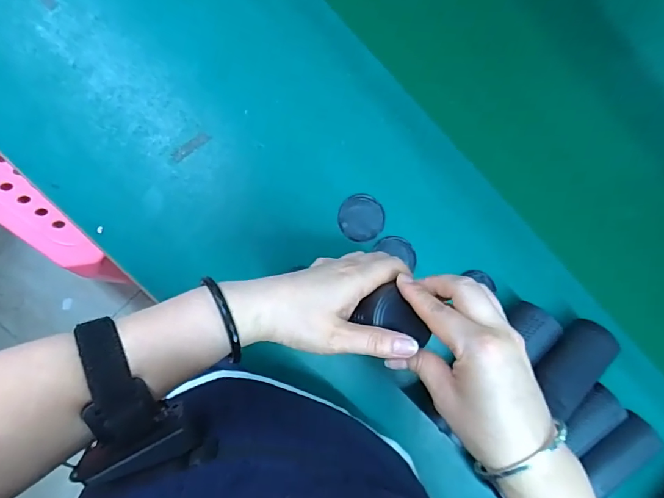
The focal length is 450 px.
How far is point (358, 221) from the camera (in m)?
0.481
